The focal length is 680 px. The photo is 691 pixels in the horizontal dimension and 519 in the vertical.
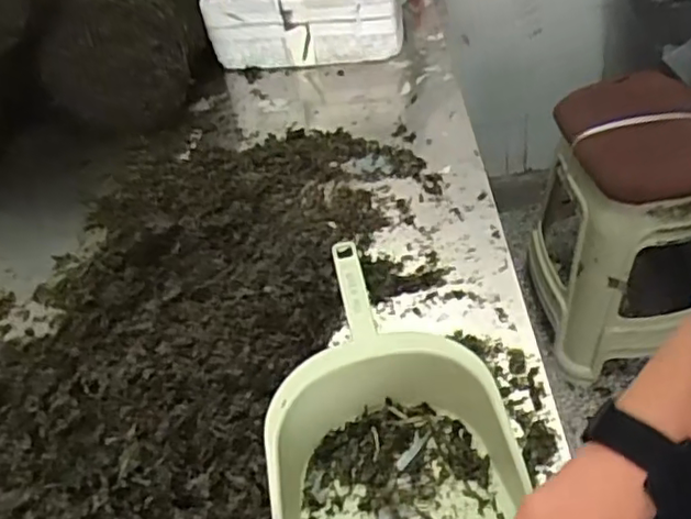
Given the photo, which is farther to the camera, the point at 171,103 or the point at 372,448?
the point at 171,103

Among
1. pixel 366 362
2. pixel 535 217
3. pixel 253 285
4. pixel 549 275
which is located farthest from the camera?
pixel 535 217

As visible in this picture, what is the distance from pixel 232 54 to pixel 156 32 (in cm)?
18.8

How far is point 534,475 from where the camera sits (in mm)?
615

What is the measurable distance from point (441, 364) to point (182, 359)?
28.9 centimetres

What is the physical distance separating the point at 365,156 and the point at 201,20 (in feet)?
1.299

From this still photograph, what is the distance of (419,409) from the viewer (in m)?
0.681

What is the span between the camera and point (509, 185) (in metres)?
2.105

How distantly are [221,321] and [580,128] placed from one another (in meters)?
0.878

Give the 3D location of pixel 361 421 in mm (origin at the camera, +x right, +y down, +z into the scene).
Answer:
(17, 162, 677)

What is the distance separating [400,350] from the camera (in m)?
0.637

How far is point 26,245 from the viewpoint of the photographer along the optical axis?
0.982 meters

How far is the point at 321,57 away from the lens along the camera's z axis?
48.98 inches

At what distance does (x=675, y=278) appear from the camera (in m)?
1.278

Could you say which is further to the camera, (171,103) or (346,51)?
(346,51)

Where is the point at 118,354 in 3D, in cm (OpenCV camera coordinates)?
(-25.1, 10.6, 78.2)

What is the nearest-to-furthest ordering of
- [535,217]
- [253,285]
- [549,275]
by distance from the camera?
[253,285] → [549,275] → [535,217]

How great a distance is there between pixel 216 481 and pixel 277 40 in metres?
0.826

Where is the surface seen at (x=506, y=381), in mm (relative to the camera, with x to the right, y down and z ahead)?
(169, 127, 697)

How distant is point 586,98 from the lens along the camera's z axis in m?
1.381

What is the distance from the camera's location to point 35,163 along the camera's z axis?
3.592 ft

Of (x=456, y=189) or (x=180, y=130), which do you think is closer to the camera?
(x=456, y=189)

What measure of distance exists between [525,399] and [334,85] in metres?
0.757
